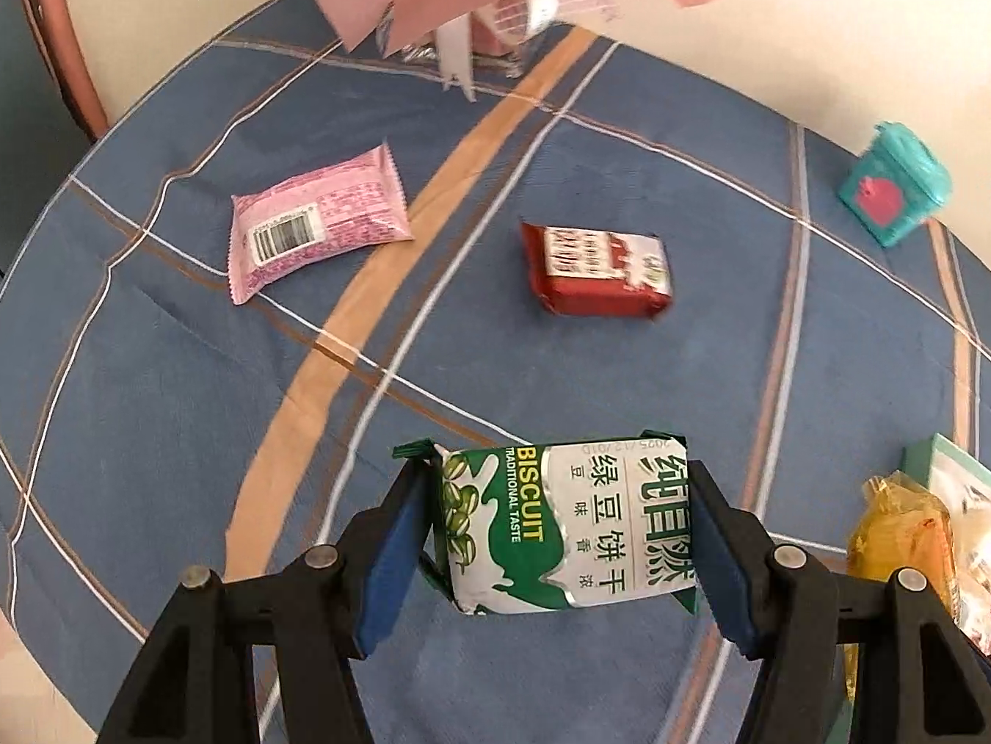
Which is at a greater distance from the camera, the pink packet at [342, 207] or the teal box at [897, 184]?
teal box

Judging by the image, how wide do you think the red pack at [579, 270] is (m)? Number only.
0.043

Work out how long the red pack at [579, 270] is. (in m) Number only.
0.070

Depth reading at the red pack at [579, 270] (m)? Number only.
0.213

